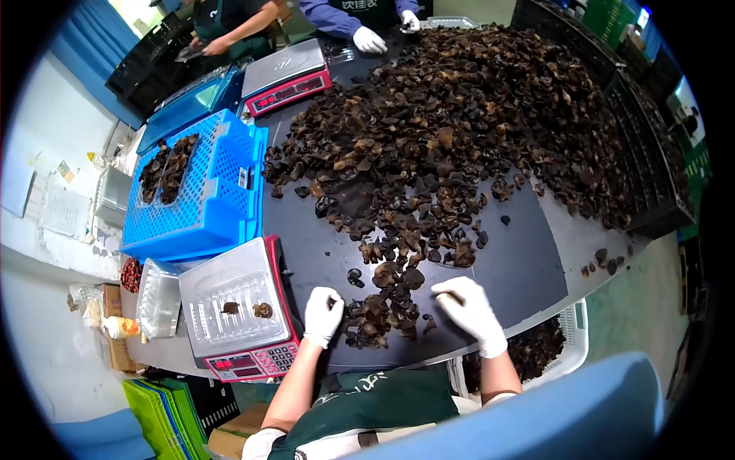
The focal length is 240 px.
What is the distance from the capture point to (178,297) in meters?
0.546

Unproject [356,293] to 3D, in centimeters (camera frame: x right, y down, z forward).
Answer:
(-0.4, 13.1, 50.3)

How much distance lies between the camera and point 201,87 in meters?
0.598

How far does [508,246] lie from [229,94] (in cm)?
97.7

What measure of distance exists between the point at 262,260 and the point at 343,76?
0.660m

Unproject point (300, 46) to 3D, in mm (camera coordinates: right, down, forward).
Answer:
(-210, -670, 628)

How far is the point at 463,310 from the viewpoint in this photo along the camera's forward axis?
341 millimetres

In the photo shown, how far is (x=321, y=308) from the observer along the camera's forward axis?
17.43 inches

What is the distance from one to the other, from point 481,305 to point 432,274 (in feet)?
0.520

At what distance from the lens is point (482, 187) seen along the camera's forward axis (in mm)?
515

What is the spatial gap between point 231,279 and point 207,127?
43.3cm

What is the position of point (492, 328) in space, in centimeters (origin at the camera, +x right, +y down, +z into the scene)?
(22.4, 15.9, 32.5)

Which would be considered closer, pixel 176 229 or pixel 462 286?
pixel 462 286

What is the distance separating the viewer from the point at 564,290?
42.3 cm

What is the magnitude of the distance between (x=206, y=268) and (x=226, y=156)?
294mm

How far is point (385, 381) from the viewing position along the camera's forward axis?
30.8 cm

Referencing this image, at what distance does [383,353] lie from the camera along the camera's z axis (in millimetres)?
466

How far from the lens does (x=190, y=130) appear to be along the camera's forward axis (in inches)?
21.18

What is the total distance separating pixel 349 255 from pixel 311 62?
24.33 inches

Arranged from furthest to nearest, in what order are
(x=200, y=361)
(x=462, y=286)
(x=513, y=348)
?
(x=513, y=348) > (x=200, y=361) > (x=462, y=286)

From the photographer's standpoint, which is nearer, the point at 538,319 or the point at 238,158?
the point at 538,319

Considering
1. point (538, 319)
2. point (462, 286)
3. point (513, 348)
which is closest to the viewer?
point (462, 286)
